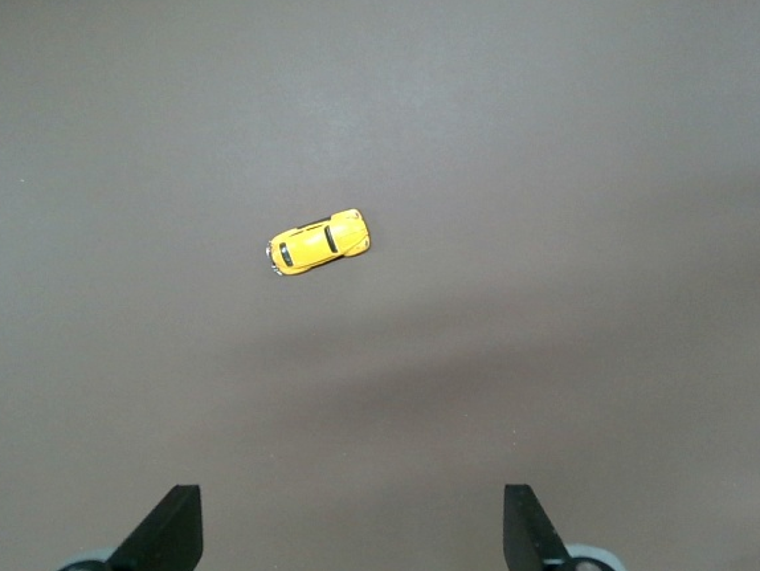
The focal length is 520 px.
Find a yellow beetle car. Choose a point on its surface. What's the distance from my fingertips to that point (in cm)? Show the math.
Where the fingertips would meet: pixel (354, 492), depth: about 16.4 cm
Yellow beetle car: pixel (305, 247), depth: about 53.3 cm
Ahead = object depth - fingertip depth = 53.3 - 16.4 = 36.9 cm
Right of the fingertips: about -7.4 cm
Down from the fingertips: about -11.6 cm
Total distance = sqrt(ahead^2 + right^2 + down^2) = sqrt(36.9^2 + (-7.4)^2 + (-11.6)^2) = 39.4 cm
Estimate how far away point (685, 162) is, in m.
0.55
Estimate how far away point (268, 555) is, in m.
0.64
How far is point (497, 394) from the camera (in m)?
0.60
